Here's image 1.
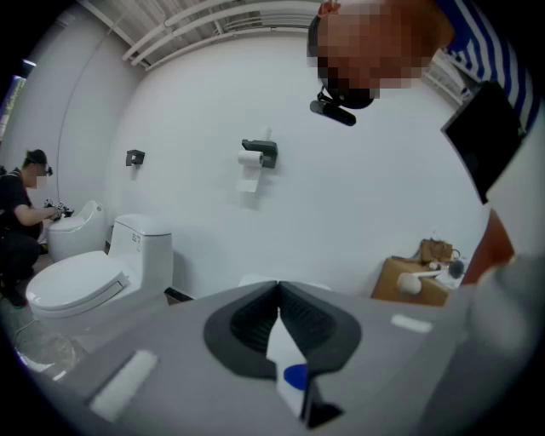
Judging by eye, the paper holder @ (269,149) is 0.595 meters from the camera.
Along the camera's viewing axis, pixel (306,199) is 0.660 meters out.
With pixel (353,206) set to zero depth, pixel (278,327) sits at -0.335 meters.
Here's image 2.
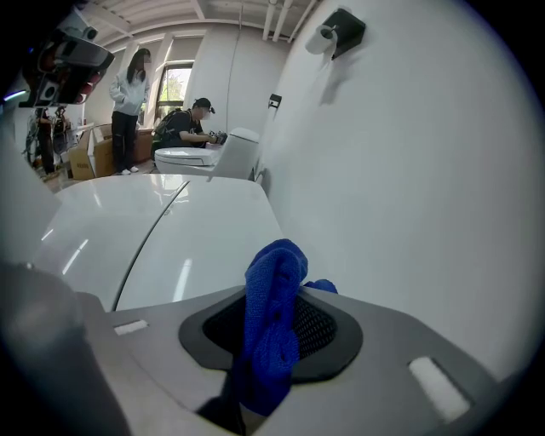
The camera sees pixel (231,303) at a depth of 0.070 meters.
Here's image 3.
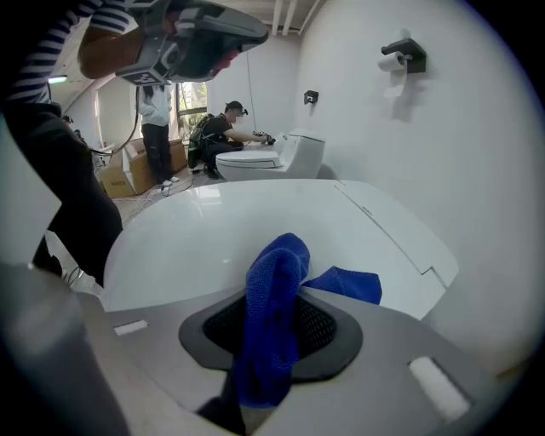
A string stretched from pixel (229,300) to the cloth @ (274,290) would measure 0.032 meters.
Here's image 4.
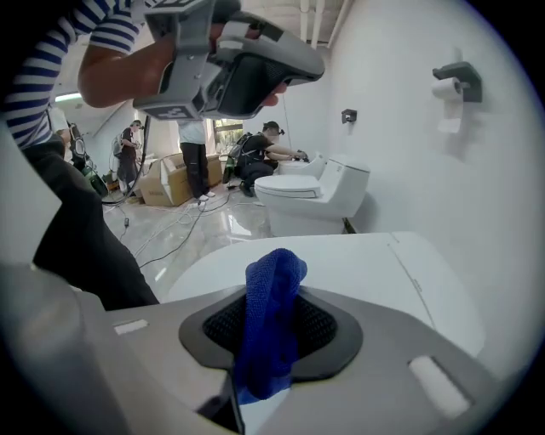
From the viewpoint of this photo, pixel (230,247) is 0.305 meters away.
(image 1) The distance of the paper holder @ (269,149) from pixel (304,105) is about 0.397 meters.
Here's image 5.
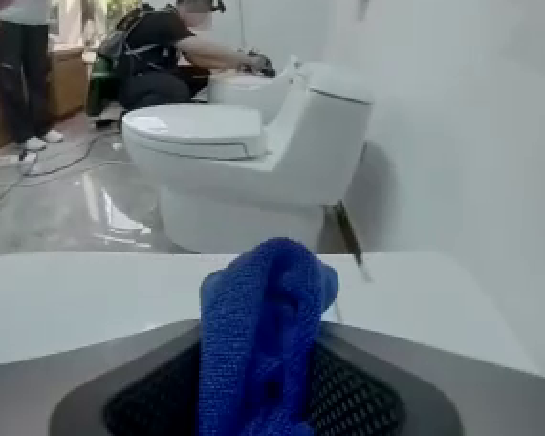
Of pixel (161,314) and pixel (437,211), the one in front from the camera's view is pixel (161,314).
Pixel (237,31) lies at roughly 2.138 meters from the camera.
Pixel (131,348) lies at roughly 0.077 meters from the camera.
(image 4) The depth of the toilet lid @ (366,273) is 0.225 meters.
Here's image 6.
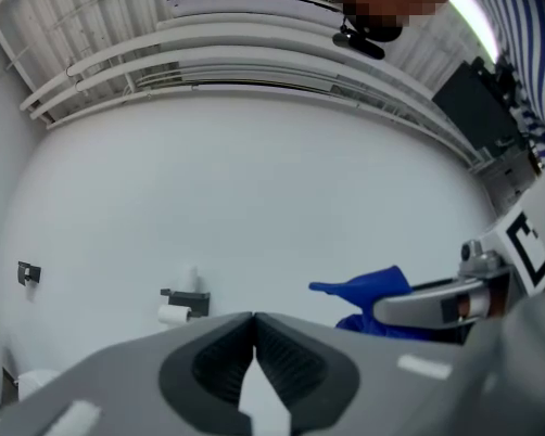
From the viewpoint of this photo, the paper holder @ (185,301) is 0.507 meters away.
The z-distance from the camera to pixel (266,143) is 0.975 meters.
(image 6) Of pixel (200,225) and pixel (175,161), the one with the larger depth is pixel (175,161).
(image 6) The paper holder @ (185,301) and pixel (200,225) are 0.340 meters apart.
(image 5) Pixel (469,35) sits 0.493 meters from the camera.
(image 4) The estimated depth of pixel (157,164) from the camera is 1.234 meters.
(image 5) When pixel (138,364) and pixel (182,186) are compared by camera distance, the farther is pixel (182,186).
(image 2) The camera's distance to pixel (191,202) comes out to 0.211 meters.
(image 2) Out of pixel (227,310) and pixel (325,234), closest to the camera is pixel (227,310).
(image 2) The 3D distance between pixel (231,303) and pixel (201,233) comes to 0.125 meters.
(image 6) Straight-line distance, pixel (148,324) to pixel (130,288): 0.185 meters.
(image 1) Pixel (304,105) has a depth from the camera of 0.621 meters.
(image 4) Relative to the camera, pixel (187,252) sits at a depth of 0.889 meters.
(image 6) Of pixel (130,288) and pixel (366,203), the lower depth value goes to pixel (130,288).
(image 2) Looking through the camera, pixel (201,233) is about 0.165 meters away.
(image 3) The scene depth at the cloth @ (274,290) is 0.087 meters.
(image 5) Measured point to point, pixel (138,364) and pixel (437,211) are 0.707 meters apart.
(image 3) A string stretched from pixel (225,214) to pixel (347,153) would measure 0.870 meters.
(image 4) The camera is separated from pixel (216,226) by 1.195 meters.
